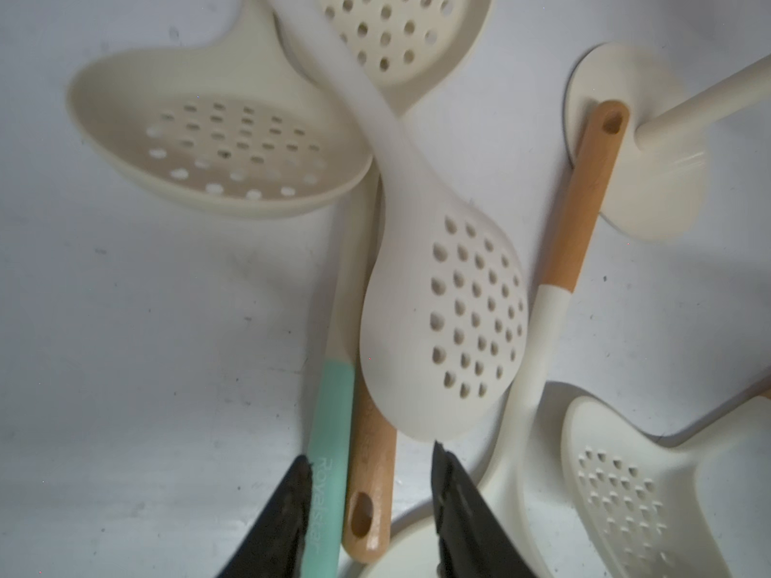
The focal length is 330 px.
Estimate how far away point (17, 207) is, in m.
0.13
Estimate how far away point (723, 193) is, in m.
0.26
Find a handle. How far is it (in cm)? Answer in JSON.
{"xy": [370, 484], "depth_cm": 14.5}
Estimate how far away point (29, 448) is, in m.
0.12
